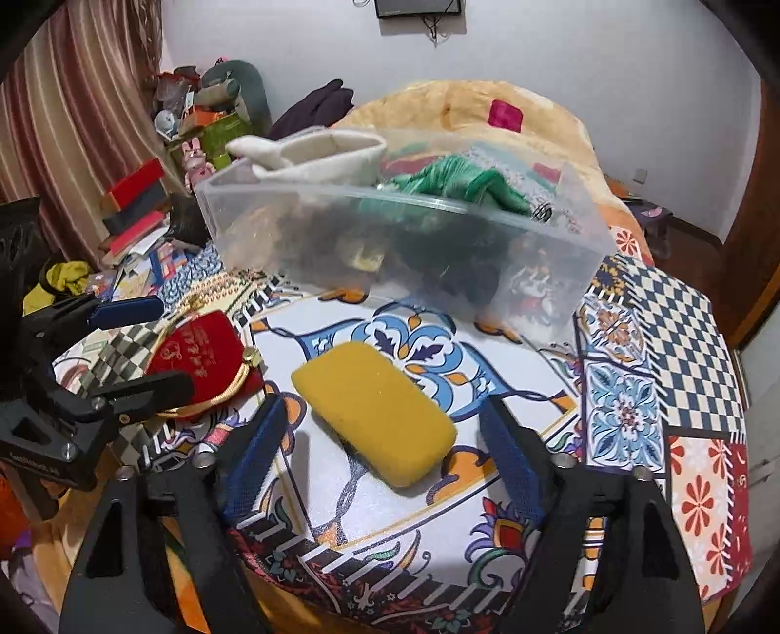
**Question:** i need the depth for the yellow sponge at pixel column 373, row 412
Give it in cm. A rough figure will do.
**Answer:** 11

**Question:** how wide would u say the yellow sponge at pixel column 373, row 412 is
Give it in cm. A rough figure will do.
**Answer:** 4

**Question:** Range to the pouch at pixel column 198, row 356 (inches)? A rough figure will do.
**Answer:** 6

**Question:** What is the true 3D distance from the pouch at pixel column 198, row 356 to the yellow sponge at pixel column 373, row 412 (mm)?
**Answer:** 105

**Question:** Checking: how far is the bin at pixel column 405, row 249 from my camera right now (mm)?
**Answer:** 154

